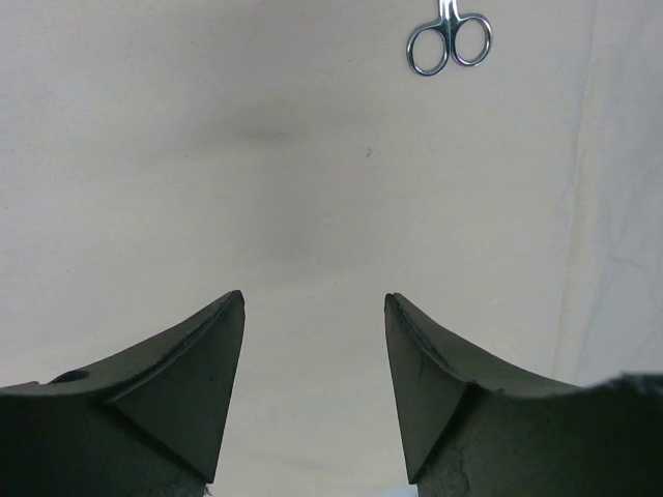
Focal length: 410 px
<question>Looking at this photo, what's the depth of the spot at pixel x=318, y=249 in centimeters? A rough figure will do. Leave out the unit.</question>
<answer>27</answer>
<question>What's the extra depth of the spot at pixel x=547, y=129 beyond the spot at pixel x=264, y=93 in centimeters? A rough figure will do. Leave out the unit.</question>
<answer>5</answer>
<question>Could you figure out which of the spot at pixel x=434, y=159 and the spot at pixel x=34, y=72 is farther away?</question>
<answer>spot at pixel x=434, y=159</answer>
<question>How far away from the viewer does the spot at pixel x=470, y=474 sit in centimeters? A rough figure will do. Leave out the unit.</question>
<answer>7</answer>
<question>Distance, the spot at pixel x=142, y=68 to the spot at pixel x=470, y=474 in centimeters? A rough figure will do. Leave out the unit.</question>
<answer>23</answer>
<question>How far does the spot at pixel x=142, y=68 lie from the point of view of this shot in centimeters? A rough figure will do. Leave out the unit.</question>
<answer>21</answer>
